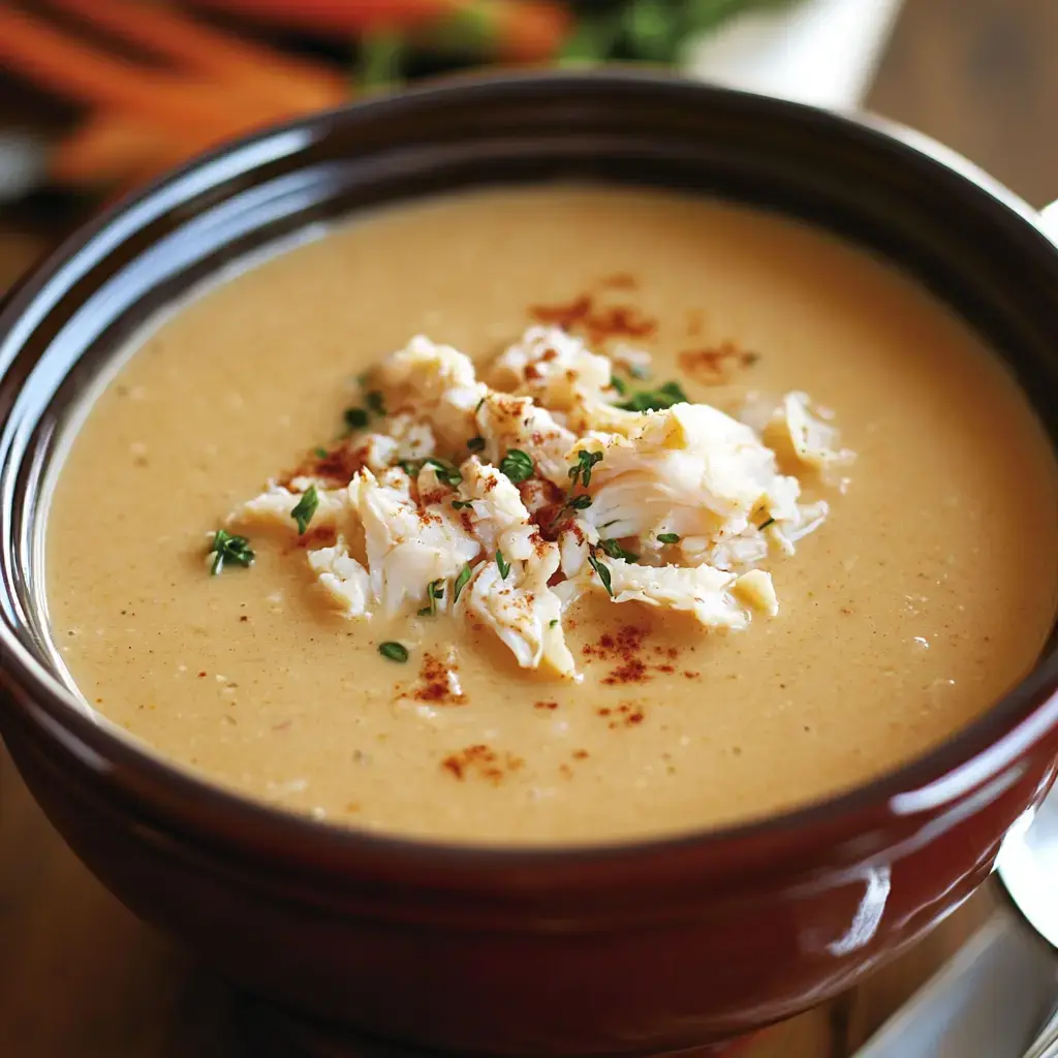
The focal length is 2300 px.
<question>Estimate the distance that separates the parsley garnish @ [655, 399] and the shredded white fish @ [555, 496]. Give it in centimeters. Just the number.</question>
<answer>2.6</answer>
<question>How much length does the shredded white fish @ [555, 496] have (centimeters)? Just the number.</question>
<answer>7.5</answer>
